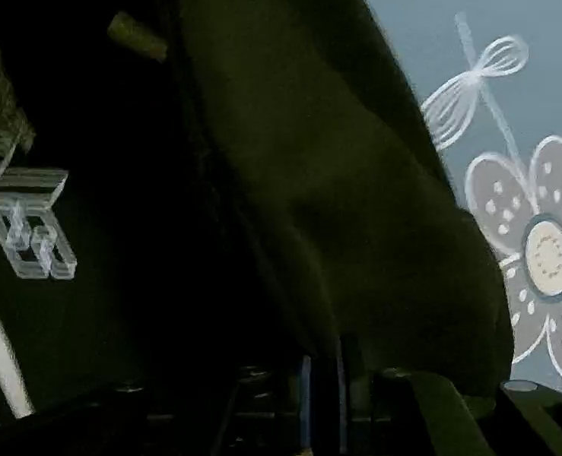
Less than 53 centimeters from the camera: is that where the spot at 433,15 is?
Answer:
Yes
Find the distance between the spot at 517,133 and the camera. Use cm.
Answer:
35.1 centimeters
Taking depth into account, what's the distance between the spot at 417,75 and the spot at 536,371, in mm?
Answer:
202 millimeters
